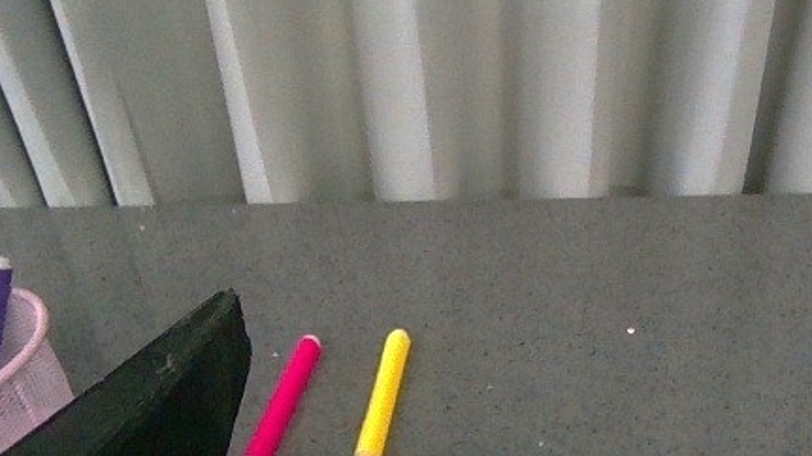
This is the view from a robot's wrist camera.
Question: Sideways, where's the pink pen at column 270, row 423 compared to the fingertips? Tell me briefly.
Answer: Around 131 mm to the left.

Question: How far must the jaws travel forward to reach the level of the pink pen at column 270, row 423? Answer in a sentence.
Answer: It's 219 mm.

Question: Say whether I should move up or down, in my camera's view, to point at the pink pen at column 270, row 423. Tell me briefly.
Answer: Down, in the camera frame.

